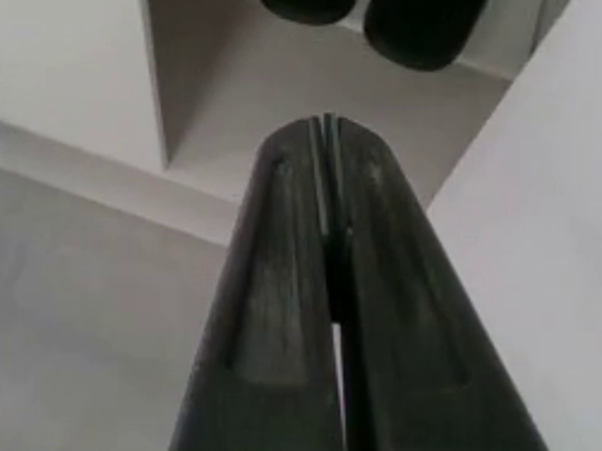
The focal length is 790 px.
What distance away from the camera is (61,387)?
0.90 meters

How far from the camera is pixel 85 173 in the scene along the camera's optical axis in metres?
0.95

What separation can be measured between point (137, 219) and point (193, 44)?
0.23m

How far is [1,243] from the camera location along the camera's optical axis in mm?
935

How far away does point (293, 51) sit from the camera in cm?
87.6

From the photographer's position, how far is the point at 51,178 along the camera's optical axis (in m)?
0.95

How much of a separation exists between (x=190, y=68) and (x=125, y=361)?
34.9cm

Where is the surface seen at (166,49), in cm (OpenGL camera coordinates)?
(-15.1, 19.8, -85.8)

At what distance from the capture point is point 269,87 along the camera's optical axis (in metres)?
0.86

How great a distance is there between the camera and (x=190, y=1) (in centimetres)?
87.7

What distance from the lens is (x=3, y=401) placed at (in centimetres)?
89.1

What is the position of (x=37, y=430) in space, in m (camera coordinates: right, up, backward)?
(-0.301, -0.233, -0.887)

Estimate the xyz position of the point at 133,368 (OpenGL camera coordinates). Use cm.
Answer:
(-19.7, -16.6, -91.4)

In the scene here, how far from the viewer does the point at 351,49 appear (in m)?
0.88

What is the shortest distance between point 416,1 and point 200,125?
33.2cm
